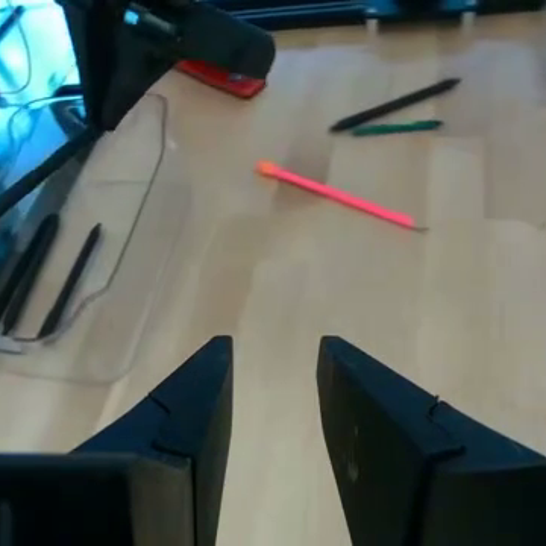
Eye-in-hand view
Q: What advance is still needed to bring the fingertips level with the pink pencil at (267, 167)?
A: Close to 41.8 cm.
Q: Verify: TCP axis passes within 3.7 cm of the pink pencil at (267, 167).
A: Yes.
